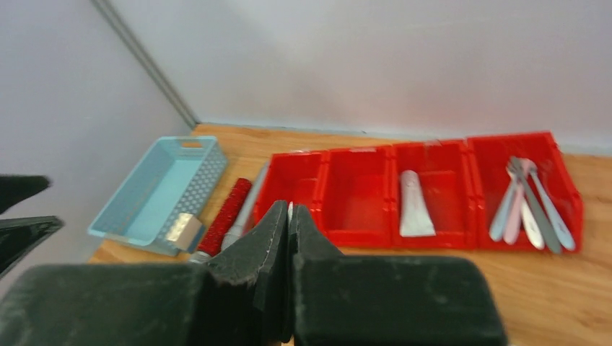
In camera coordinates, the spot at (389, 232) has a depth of 0.484 m.
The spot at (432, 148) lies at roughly 0.537 m from the camera.
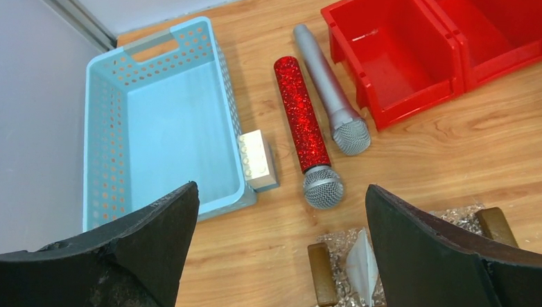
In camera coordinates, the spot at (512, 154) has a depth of 0.355 m.
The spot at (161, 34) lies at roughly 0.464 m from the camera.
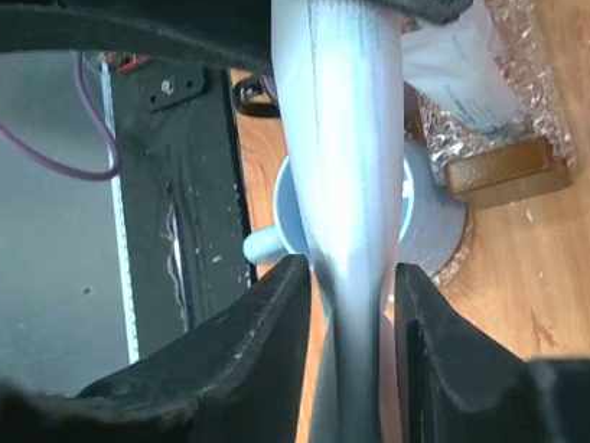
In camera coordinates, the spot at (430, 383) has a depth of 0.079 m.
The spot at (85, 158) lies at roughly 0.597 m from the camera.
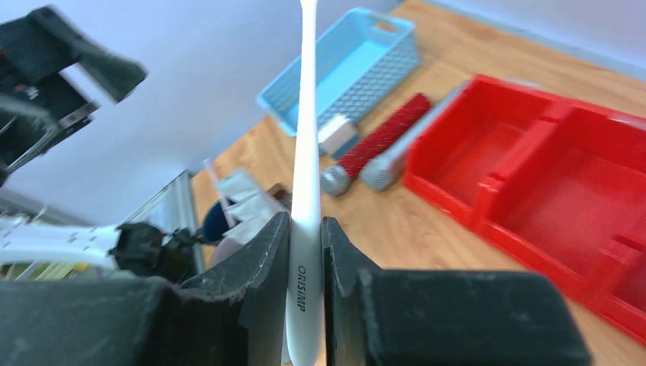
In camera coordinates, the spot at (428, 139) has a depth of 0.447 m.
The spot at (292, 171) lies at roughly 0.685 m from the camera.
